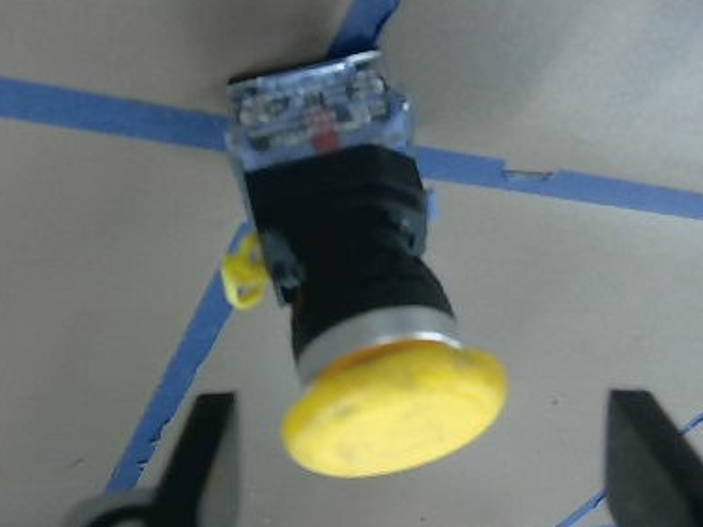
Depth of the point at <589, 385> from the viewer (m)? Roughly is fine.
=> 0.33 m
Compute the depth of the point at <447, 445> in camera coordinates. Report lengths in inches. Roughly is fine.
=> 6 in
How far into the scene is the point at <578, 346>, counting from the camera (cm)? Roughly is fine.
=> 30 cm
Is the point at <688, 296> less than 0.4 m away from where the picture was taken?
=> Yep
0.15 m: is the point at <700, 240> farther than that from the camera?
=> Yep
